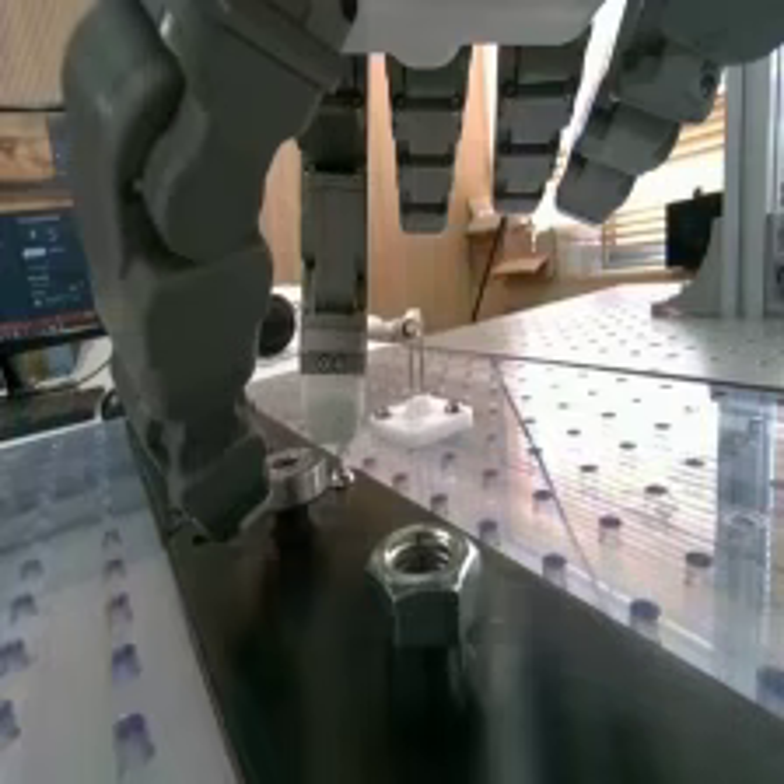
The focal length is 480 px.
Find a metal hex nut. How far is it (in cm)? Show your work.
Location: (435, 579)
Edges: (379, 586), (477, 586)
Span in pixels = 477 - 379 = 98 px
Physical span ≈ 1.7 cm
Depth = focal length × physical span / span in pixels = 480 × 1.7 / 98 = 8.3 cm
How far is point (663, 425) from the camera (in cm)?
20.1
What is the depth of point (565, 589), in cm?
11.7
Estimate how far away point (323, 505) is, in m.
0.160
